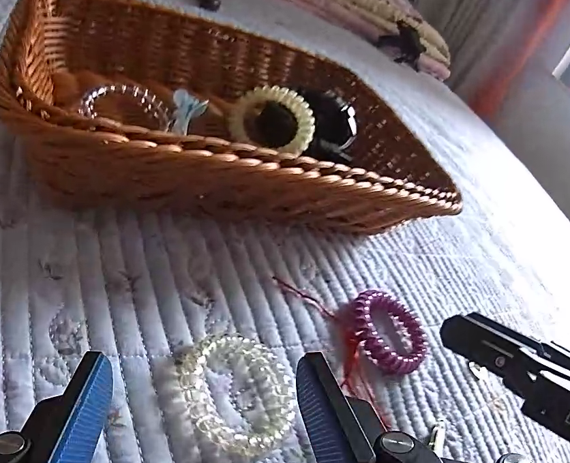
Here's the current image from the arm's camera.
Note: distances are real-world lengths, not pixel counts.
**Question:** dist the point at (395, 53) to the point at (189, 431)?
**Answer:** approx. 137.5 centimetres

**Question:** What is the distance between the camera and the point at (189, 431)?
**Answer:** approx. 13.6 centimetres

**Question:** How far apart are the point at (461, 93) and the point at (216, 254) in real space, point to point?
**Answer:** approx. 218.5 centimetres

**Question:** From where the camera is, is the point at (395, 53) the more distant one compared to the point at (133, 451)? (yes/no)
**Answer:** yes

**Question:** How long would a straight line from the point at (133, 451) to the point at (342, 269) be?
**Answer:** approx. 16.5 centimetres

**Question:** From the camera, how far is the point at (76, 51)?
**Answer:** approx. 24.3 centimetres

